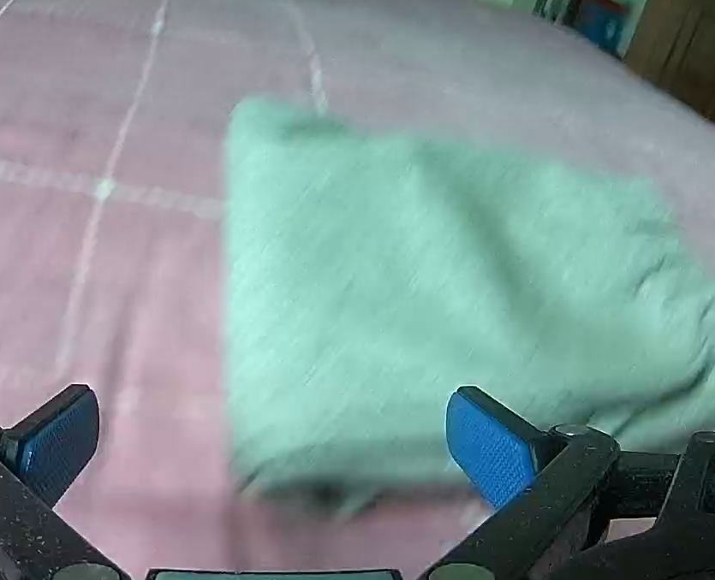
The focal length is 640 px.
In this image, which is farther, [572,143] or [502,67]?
[502,67]

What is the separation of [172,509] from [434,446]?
88 millimetres

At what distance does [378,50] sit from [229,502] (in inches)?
23.72

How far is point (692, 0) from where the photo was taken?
2.522m

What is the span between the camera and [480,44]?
2.996 feet

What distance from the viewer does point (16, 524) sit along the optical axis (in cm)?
6.8

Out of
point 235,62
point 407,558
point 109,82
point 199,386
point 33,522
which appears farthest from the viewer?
point 235,62

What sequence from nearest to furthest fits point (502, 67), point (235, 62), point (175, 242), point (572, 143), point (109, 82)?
1. point (175, 242)
2. point (109, 82)
3. point (235, 62)
4. point (572, 143)
5. point (502, 67)

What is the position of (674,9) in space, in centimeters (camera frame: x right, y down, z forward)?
(158.7, -130.4, 262.9)

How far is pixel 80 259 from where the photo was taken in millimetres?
270

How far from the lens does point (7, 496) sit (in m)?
0.074

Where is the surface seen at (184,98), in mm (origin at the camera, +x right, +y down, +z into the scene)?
(-125, -140, 443)

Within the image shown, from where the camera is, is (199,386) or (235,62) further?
(235,62)

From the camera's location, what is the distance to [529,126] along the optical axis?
63.9cm

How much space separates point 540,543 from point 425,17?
1.003 metres

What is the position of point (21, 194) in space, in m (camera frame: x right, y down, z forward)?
(-0.170, -0.047, 0.293)

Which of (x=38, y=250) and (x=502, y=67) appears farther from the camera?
(x=502, y=67)

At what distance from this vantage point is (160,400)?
224 millimetres

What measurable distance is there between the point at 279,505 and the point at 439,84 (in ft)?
1.812

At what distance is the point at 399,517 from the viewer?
0.707 ft

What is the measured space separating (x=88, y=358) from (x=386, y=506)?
123 mm

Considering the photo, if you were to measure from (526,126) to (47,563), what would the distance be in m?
0.641

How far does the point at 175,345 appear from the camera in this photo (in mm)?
249
